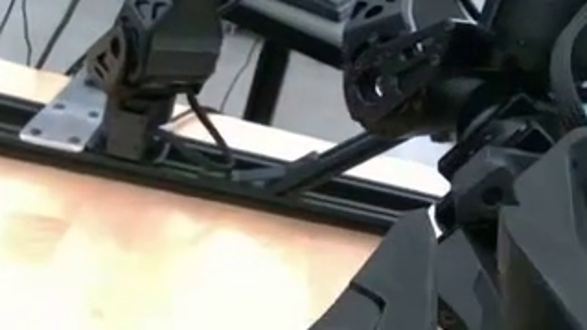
less depth (the point at [376, 69] vs the point at [431, 249]): the point at [431, 249]
less depth (the point at [287, 11] vs the point at [225, 246]): the point at [225, 246]
less depth (the point at [116, 299] vs the point at [120, 201]): the point at [116, 299]
depth reading for the point at [107, 133]: 54 cm
